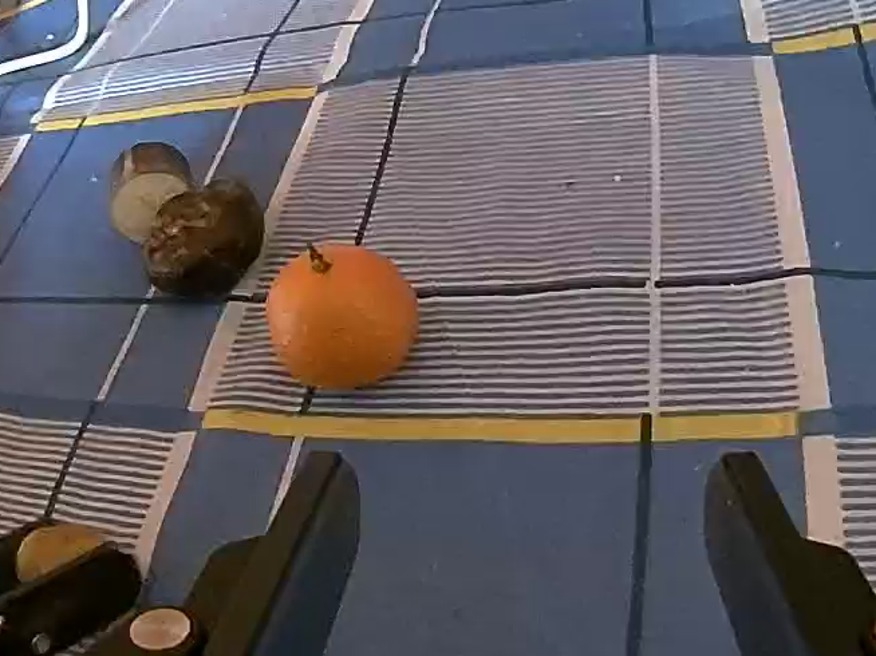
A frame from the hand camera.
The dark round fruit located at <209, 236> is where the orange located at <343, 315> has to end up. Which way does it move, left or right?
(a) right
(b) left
b

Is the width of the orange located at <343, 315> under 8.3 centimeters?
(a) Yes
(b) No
a

